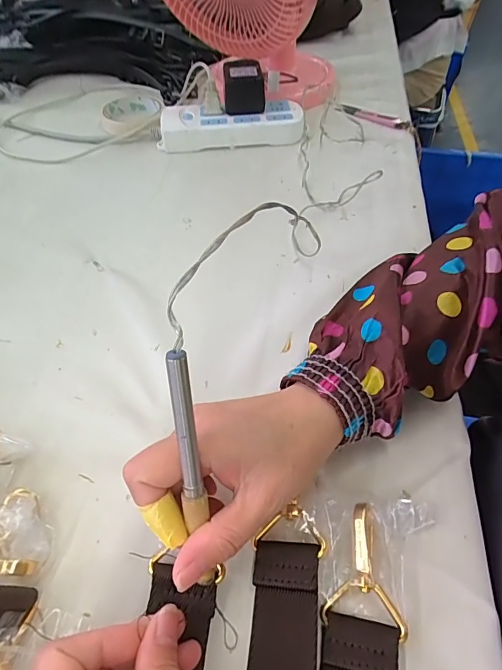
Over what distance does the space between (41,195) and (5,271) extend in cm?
12.6

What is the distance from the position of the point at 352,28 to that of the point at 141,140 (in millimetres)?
531

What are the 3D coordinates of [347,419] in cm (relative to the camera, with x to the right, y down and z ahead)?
(5.4, 4.7, 22.6)

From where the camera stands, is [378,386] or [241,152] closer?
[378,386]

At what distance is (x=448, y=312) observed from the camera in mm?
266

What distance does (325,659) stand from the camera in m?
0.200

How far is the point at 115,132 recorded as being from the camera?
552 mm

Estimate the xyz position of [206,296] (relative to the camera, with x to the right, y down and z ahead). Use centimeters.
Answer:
(-4.0, -3.4, 36.1)

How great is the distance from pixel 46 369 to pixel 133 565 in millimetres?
164

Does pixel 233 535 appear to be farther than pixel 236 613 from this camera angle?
No

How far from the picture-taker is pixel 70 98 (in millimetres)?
630

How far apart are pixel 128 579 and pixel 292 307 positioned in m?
0.229

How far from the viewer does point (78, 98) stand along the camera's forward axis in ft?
2.081

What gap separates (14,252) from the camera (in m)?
0.415

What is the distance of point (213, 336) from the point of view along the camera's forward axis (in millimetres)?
339

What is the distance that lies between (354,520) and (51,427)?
0.210m

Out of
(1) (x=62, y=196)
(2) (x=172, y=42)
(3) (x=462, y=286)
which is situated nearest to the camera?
(3) (x=462, y=286)

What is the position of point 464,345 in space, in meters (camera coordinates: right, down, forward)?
(0.140, 0.007, 0.267)

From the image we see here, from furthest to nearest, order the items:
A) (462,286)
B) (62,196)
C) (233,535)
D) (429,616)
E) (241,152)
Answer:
(241,152)
(62,196)
(462,286)
(429,616)
(233,535)

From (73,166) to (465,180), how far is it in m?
0.954

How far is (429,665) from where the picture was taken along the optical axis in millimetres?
200

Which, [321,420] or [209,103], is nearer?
[321,420]

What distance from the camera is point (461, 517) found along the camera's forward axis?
0.792 ft
